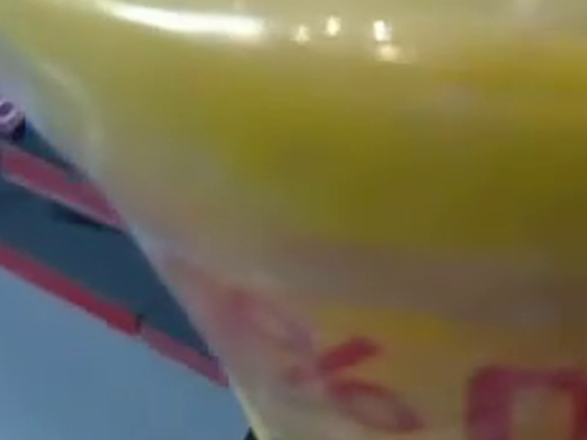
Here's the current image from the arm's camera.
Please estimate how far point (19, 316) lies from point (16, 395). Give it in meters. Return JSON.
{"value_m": 0.14}

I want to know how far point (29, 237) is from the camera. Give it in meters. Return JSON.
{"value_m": 1.48}

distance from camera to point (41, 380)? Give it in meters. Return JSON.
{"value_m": 1.45}

